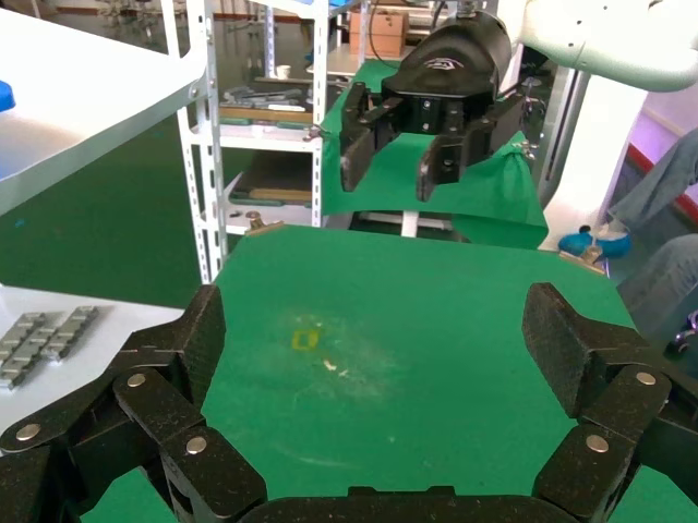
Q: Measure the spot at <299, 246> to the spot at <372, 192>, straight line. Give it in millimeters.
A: ~567 mm
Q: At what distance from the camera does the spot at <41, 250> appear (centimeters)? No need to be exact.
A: ~186 cm
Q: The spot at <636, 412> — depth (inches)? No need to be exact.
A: ~4 in
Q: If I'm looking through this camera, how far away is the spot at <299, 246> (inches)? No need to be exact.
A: ~29 in
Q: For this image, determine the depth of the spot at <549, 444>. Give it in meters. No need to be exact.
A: ~0.47 m
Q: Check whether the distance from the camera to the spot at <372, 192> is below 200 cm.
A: yep
